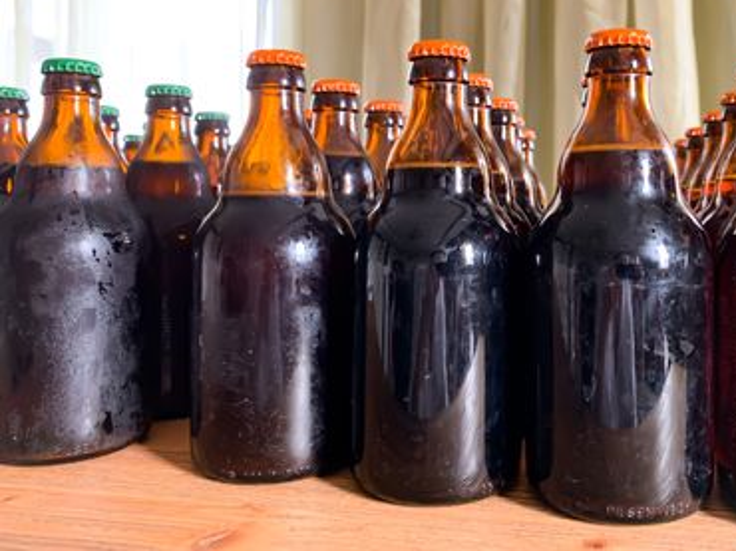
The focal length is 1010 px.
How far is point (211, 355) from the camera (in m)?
0.447
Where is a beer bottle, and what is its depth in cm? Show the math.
Position in the image: (619, 311)
Endpoints: (615, 28), (623, 518)
Size in pixels = sqrt((623 - 615)**2 + (518 - 28)**2) = 490 px
Real size ~ 19.5 cm
Depth = focal length * real size / size in pixels = 1010 * 19.5 / 490 = 40.2 cm
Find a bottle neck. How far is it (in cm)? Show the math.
Position in the image: (275, 142)
Endpoints: (275, 66), (277, 193)
Size in pixels = sqrt((277 - 275)**2 + (193 - 66)**2) = 127 px
Real size ~ 5.9 cm
Depth = focal length * real size / size in pixels = 1010 * 5.9 / 127 = 46.9 cm
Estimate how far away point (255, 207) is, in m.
0.453
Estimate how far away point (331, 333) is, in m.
0.455
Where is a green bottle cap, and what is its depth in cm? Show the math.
Position in the image: (72, 66)
Endpoints: (42, 64), (102, 70)
Size in pixels = sqrt((102 - 42)**2 + (70 - 64)**2) = 60 px
Real size ~ 2.8 cm
Depth = focal length * real size / size in pixels = 1010 * 2.8 / 60 = 47.1 cm
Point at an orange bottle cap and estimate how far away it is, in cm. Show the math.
Position in the image: (617, 38)
Endpoints: (585, 42), (651, 36)
Size in pixels = sqrt((651 - 585)**2 + (42 - 36)**2) = 66 px
Real size ~ 2.7 cm
Depth = focal length * real size / size in pixels = 1010 * 2.7 / 66 = 41.3 cm
